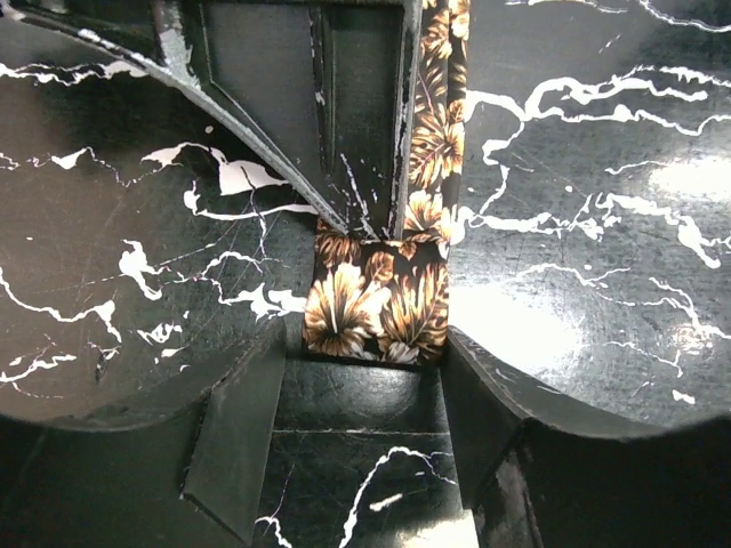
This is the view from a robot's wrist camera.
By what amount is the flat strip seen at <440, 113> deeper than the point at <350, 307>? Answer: 1.3 inches
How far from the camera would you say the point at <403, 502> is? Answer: 5.8 inches
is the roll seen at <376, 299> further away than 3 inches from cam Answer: yes
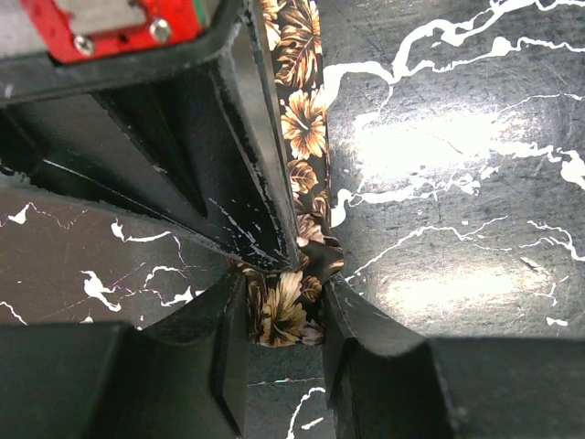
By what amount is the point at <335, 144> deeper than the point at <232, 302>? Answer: 1.8 inches
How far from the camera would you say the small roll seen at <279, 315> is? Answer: 5.1 inches
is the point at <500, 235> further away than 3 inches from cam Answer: yes
